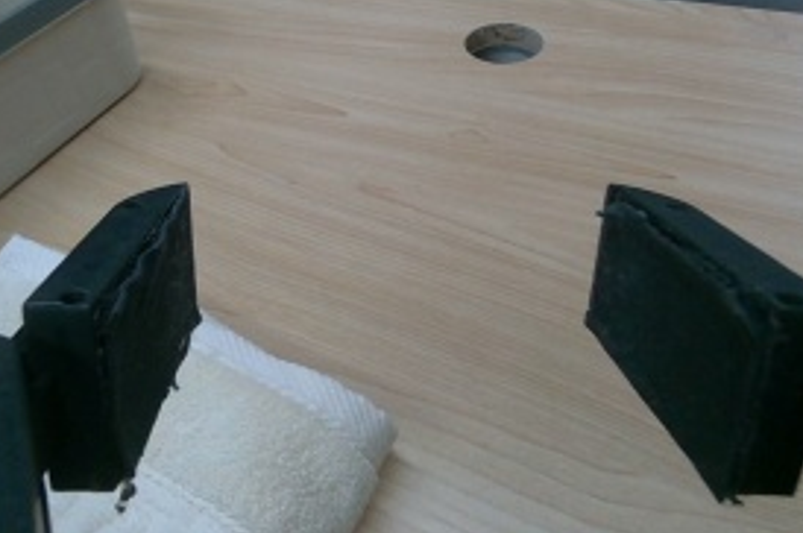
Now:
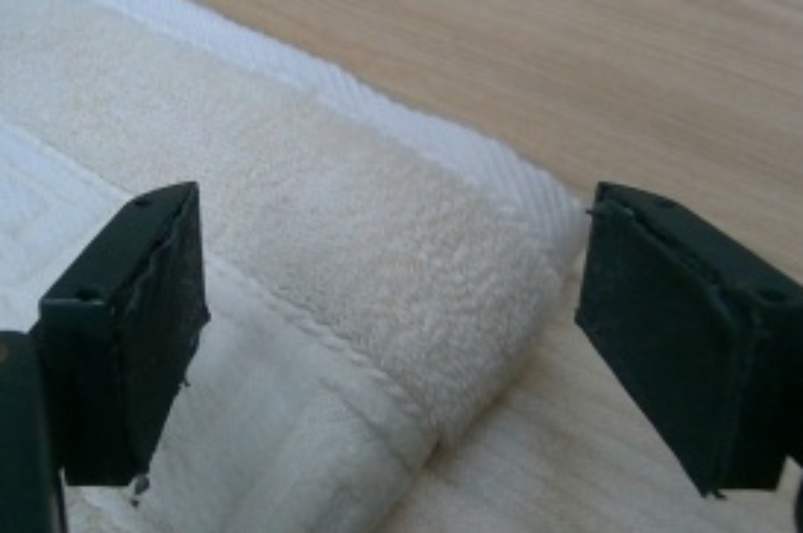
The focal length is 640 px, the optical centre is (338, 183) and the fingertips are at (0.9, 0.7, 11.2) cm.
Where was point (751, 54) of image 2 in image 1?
[513, 289]
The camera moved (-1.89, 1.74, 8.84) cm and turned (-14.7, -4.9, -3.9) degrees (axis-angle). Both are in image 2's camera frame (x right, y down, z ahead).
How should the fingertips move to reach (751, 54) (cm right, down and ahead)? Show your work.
Same point in image 1: (513, 289)
Lens distortion: small
With the camera's turn undone = (513, 289) rotated by (14.7, 4.9, 3.9) degrees = (569, 138)
Parallax in x = 569 - 751 = -182 px
Pixels from centre = 569 - 338 = 231 px
Depth = (focal length × move right - pixels from centre × move ahead) / parallax = (640 × (-1.89) - 231 × 8.84) / (-182) = (-1209.6 - 2042.04) / (-182) = -3251.64 / (-182) = 17.9 cm
Right of the camera ≈ 11.7 cm
Down from the camera ≈ -3.7 cm
Offset = (right, down, depth) - fingertips = (11.7, -3.7, 17.9) - (0.9, 0.7, 11.2) = (10.8, -4.4, 6.7) cm
Between the fingers? no
